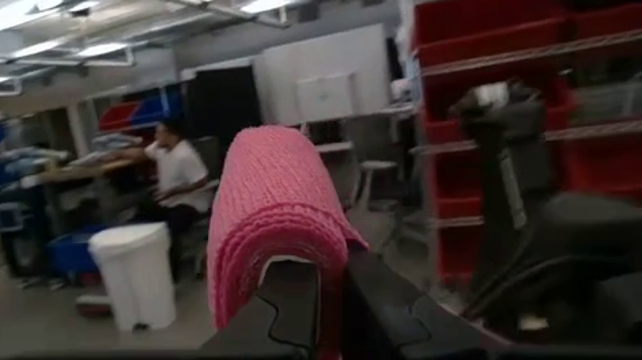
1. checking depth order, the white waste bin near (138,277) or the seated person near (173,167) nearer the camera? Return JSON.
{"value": "white waste bin"}
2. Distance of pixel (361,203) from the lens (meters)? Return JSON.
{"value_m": 3.387}
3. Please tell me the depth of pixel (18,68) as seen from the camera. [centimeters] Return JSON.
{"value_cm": 537.9}
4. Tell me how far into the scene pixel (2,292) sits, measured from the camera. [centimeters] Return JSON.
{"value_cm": 353.7}
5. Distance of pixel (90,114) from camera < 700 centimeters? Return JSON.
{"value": true}
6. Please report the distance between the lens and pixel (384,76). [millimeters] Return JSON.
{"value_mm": 4836}
